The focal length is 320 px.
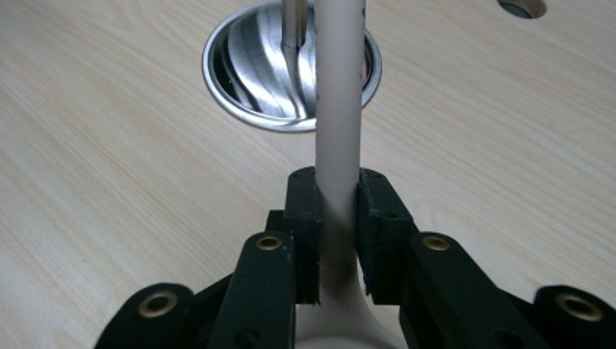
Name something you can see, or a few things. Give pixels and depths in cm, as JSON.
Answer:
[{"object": "handle", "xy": [337, 93], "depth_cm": 8.3}]

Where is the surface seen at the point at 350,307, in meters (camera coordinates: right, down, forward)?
(0.013, 0.041, 0.096)

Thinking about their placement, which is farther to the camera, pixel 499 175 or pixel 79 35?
pixel 79 35

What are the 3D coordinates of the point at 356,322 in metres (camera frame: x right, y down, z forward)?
(0.015, 0.045, 0.095)

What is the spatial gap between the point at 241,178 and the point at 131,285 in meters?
0.090

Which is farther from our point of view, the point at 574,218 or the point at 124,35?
the point at 124,35

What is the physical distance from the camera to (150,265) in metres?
0.184

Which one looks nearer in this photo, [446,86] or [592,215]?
[592,215]

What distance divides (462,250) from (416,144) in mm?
175

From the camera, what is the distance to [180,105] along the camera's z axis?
238mm

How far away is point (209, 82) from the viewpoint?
243mm

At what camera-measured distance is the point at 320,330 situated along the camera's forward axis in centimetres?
9.4

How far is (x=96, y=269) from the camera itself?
0.182 m

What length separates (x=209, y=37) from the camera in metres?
0.263

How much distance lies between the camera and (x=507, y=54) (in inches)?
11.11

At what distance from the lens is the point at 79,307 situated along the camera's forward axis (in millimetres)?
172

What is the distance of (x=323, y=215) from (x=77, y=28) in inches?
11.87

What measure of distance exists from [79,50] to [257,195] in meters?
0.202
